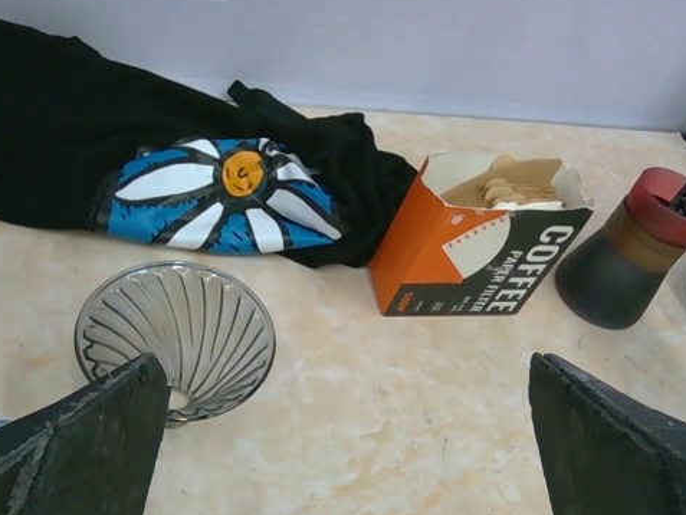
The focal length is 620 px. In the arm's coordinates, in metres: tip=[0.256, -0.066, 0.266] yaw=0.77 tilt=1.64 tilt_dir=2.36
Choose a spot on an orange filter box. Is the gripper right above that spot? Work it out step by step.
Orange filter box: pixel (495, 210)
Spot straight below the gripper: below the picture
Gap right in the picture ≈ 0.138 m
Gap up in the picture ≈ 0.255 m
Picture right, in the arm's axes = (cos(yaw), sin(yaw)) = (cos(0.77), sin(0.77)) = (0.718, 0.696)
Picture up, in the arm's axes = (-sin(yaw), cos(yaw)) = (-0.696, 0.718)
Move = gap right · picture right + gap up · picture up = 0.138 · (0.718, 0.696) + 0.255 · (-0.696, 0.718) = (-0.078, 0.279) m
Target = tip + move = (0.256, -0.066) + (-0.078, 0.279) = (0.178, 0.213) m
Length of the move = √((-0.078)² + 0.279²) = 0.290 m
Lined up (within 0.02 m)? 0.290 ≥ 0.02, so no
